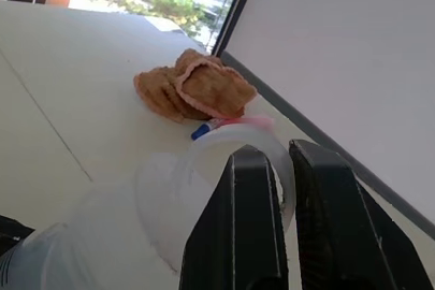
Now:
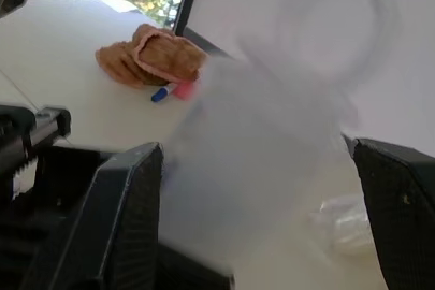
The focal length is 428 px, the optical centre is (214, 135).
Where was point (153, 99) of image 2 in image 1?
[192, 136]
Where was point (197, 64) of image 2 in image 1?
[244, 101]
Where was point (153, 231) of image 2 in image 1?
on the gripper
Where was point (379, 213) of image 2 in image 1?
on the gripper
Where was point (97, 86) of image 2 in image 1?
[132, 115]
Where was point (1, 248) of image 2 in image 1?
moved
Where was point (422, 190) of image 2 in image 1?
on the gripper
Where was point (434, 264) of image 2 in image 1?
on the gripper
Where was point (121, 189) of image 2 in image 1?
on the gripper
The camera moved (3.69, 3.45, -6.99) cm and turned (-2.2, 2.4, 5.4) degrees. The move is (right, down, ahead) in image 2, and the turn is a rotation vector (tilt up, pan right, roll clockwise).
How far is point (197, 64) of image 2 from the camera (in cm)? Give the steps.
Match in image 1: (244, 101)
Lens distortion: small
With the camera's turn undone = (244, 101) rotated by (2.2, -2.4, -5.4) degrees = (222, 83)
Shift in x = 222 − 197 = 25 px
Pixels from centre = 222 − 214 = 8 px
Depth = (focal length × move right − pixels from centre × move ahead) / shift = (428 × 3.69 − 8 × (-6.99)) / 25 = (1579.32 − (-55.92)) / 25 = 1635.24 / 25 = 65.4 cm
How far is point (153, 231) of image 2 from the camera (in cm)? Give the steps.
Match in image 1: it moves with the camera, so can't triangulate
Depth ≈ 8.6 cm
